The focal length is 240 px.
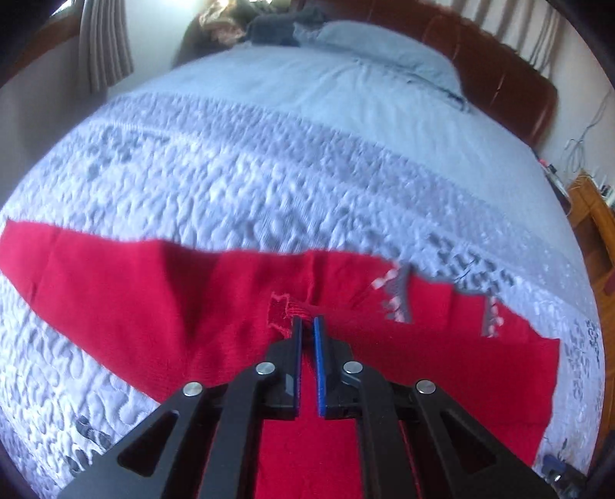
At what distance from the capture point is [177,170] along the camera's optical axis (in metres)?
0.261

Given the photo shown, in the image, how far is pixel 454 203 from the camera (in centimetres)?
35.5

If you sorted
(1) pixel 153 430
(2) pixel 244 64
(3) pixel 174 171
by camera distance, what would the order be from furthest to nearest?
(2) pixel 244 64 → (3) pixel 174 171 → (1) pixel 153 430

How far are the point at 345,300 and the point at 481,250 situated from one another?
0.270 meters

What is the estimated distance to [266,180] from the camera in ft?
0.931

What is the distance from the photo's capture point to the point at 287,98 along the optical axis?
1.404ft

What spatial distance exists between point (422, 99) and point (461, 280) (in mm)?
725

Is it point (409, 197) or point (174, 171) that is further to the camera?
point (409, 197)

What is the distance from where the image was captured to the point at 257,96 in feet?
1.352

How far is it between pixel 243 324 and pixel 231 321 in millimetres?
11

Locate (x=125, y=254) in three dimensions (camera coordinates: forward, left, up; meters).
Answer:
(0.179, 0.175, 0.007)

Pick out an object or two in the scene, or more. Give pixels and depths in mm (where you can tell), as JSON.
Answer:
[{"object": "sweater", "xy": [135, 303], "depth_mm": 162}, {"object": "curtain", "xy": [104, 42]}, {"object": "brown headboard", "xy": [507, 81]}, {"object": "blue pillow", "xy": [384, 54]}]

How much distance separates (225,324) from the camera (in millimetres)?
180

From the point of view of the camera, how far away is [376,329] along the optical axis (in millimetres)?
171

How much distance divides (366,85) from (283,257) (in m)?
0.677

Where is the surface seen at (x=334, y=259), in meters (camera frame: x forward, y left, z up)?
(0.242, -0.029, 0.002)

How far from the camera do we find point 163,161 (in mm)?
264
